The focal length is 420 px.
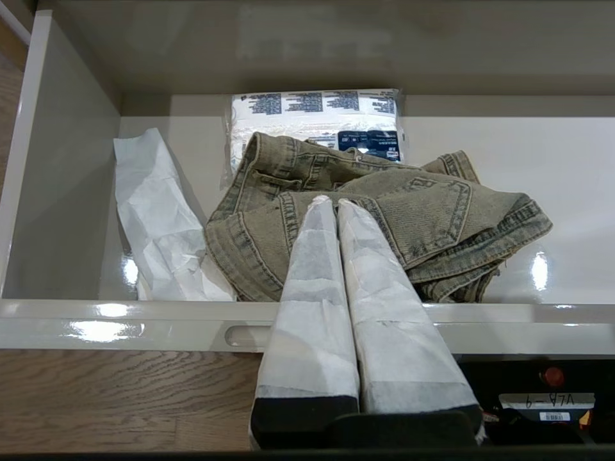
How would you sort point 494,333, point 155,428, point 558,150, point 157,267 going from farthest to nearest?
point 155,428 > point 558,150 > point 157,267 > point 494,333

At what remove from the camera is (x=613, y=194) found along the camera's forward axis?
49.3cm

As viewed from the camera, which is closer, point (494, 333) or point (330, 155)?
point (494, 333)

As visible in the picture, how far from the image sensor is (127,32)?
39.9 cm

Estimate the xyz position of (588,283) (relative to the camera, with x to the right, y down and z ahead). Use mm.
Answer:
(310, 59, 465)

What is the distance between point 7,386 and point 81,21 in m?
0.750

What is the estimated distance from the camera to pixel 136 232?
0.409 metres

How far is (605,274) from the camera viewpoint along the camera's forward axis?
46.8 centimetres

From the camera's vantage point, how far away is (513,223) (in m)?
0.321

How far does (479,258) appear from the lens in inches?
12.89

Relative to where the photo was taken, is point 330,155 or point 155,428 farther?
point 155,428

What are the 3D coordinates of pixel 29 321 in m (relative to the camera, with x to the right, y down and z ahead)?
(-0.201, 0.066, 0.295)

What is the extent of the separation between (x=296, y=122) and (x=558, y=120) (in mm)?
321

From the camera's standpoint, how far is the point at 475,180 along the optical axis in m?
0.465

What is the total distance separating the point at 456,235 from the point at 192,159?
0.315 metres

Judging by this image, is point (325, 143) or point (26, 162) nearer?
point (26, 162)

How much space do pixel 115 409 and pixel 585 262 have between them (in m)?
0.807

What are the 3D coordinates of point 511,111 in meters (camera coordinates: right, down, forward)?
(0.248, -0.145, 0.515)

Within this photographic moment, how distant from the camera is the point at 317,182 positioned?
444 mm

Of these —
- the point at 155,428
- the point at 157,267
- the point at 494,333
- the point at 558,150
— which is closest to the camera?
the point at 494,333

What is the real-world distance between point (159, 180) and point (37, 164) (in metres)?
0.122

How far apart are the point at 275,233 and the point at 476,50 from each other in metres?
0.285

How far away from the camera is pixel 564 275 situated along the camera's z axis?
466 mm
